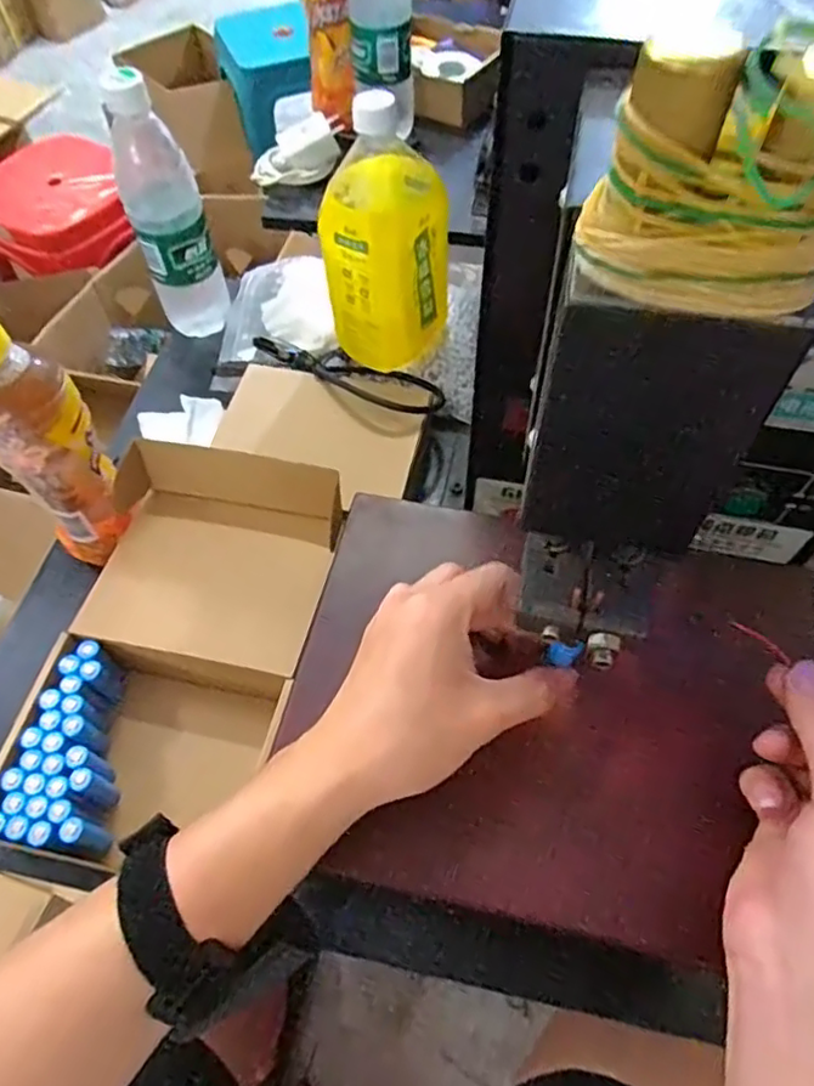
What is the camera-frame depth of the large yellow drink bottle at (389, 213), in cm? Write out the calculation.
Edges: (382, 88), (382, 372)
True size parallel to the image plane ≈ 22.5 cm
Size in the image = 372 - 88 = 284 px
Focal length ≈ 690 px
Depth = focal length * true size / size in the image = 690 * 22.5 / 284 = 54.7 cm
